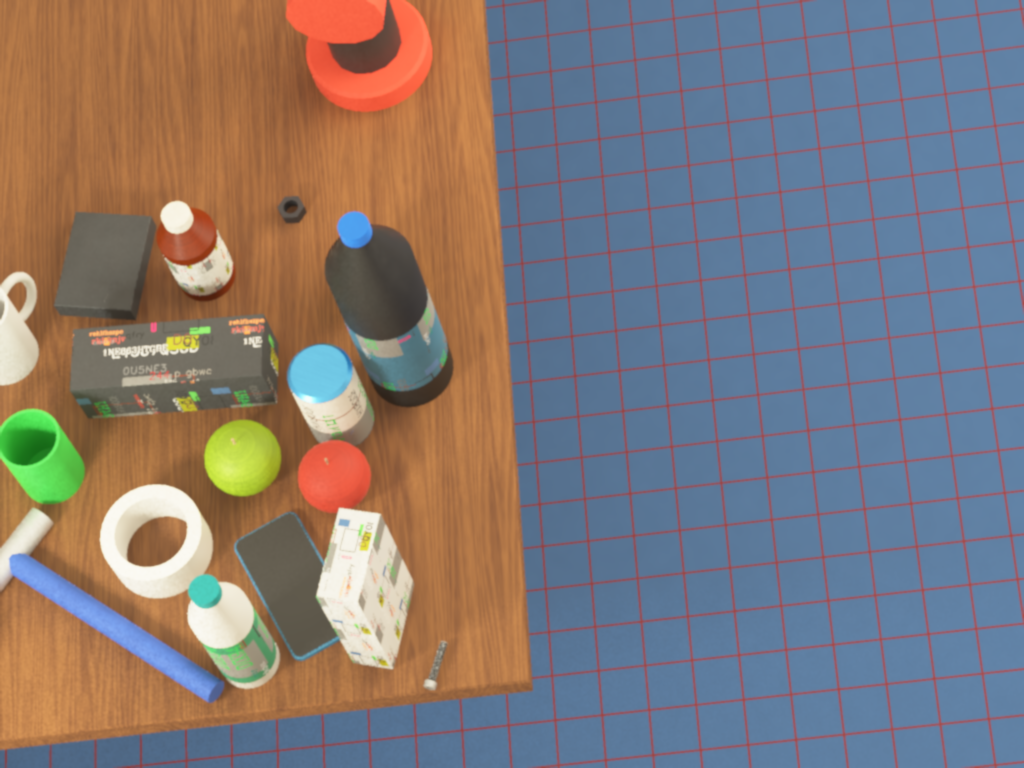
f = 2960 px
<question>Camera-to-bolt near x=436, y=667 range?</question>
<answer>9.5 feet</answer>
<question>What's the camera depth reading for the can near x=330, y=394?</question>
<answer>9.6 feet</answer>
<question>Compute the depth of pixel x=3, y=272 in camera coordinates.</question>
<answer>10.4 feet</answer>
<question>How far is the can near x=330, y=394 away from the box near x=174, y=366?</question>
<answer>0.6 feet</answer>
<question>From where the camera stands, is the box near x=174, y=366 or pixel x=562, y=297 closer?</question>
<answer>the box near x=174, y=366</answer>
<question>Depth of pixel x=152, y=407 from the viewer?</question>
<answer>10.0 feet</answer>
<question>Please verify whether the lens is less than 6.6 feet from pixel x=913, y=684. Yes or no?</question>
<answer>no</answer>
